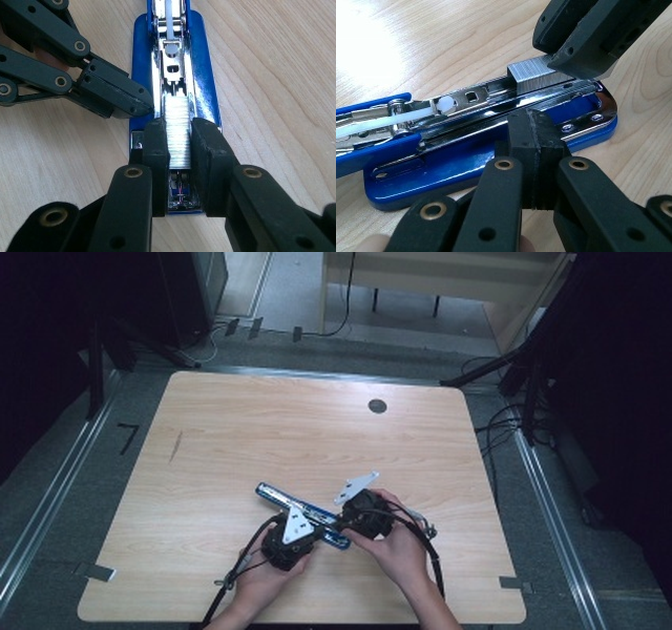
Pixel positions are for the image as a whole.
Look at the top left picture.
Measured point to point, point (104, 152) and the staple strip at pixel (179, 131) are 0.07 m apart.
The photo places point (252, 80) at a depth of 0.16 m.
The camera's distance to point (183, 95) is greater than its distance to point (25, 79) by 0.02 m.
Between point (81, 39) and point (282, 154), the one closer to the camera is point (81, 39).
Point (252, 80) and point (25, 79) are 0.13 m apart.
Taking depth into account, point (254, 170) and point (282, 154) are 0.09 m apart.
